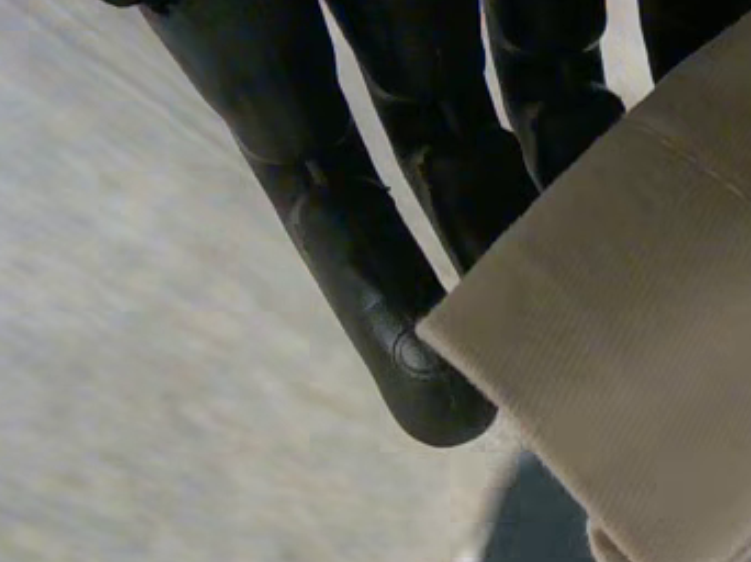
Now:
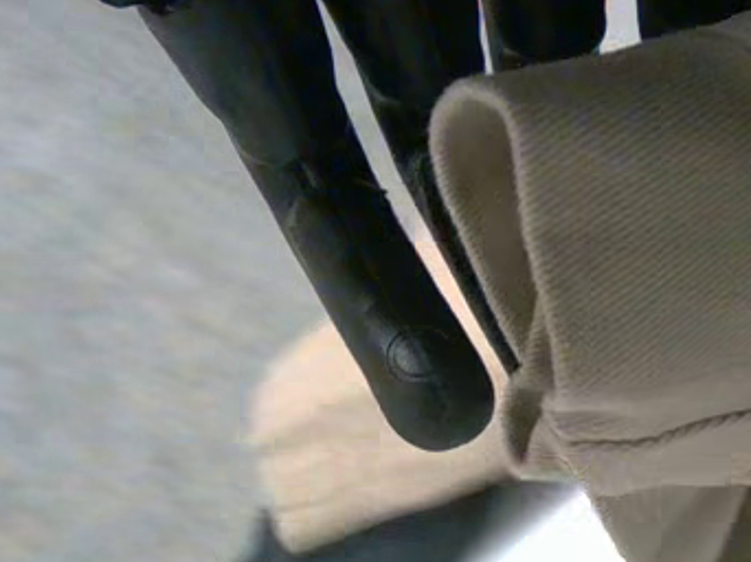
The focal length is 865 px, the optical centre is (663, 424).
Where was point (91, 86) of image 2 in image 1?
[176, 141]
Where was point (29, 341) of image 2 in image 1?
[131, 433]
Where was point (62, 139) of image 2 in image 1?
[150, 202]
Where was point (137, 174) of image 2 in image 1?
[232, 232]
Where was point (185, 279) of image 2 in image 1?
[294, 345]
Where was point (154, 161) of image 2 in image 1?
[250, 216]
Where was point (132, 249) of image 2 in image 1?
[234, 316]
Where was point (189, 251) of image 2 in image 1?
[296, 312]
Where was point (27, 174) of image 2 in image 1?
[115, 245]
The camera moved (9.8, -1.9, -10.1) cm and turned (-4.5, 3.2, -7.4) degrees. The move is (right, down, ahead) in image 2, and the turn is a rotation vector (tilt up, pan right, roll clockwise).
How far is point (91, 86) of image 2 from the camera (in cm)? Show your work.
In image 1: (176, 141)
Lens distortion: too large to triangulate
Estimated depth ≈ 60.3 cm
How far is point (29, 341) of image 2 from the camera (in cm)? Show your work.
In image 1: (131, 433)
Lens distortion: too large to triangulate
Estimated depth ≈ 60.0 cm
